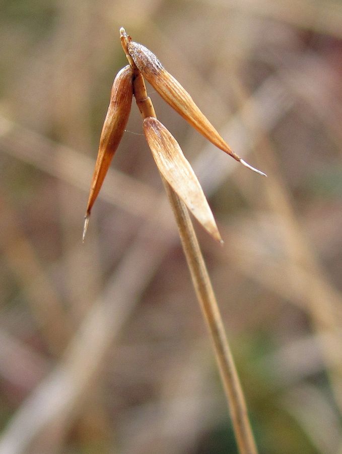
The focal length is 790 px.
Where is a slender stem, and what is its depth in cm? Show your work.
Pixel: (201, 285)
Opposite edges: (123, 31), (253, 452)
Size in the image = √((253 - 123)² + (452 - 31)²) = 441 px
Real size ≈ 1.9 cm
Distance from the camera = focal length × real size / size in the image = 790 × 1.9 / 441 = 3.4 cm
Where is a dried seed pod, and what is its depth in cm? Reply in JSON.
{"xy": [112, 131], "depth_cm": 3.0}
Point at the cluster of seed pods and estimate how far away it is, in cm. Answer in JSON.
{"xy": [155, 129], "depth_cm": 3.0}
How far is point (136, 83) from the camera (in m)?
0.03
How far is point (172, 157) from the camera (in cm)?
3.0
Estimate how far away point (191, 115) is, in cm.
2.9
